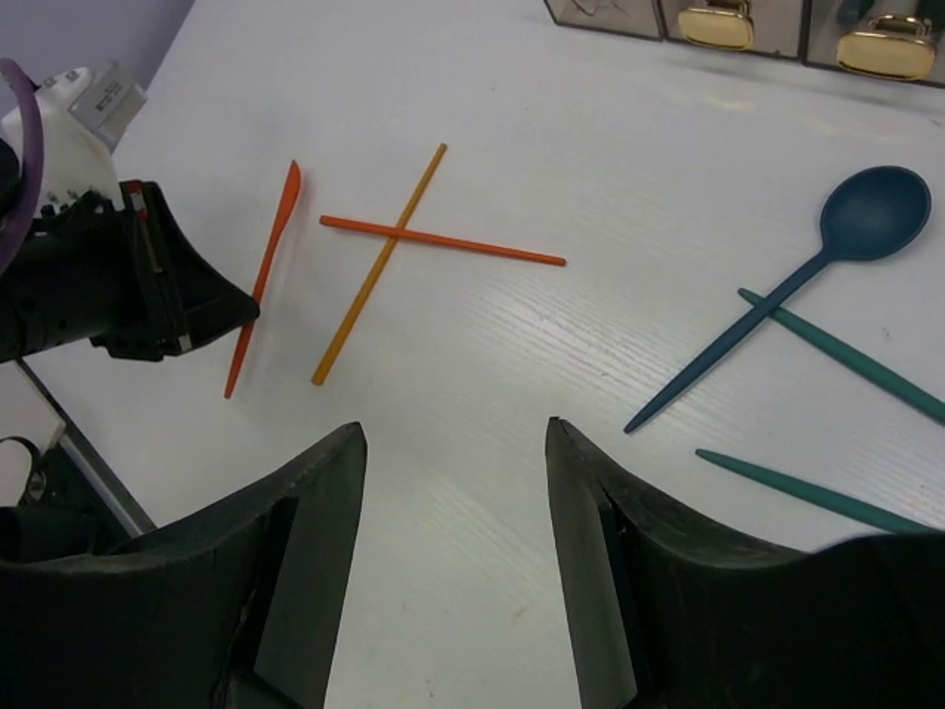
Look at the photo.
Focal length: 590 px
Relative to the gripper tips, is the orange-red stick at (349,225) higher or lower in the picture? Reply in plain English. The orange-red stick at (349,225) is higher in the picture.
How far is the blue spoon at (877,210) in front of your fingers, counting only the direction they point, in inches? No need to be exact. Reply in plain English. 5 inches from the fingertips.
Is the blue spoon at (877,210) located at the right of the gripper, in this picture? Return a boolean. True
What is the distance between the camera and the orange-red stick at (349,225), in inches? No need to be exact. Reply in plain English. Approximately 16 inches.
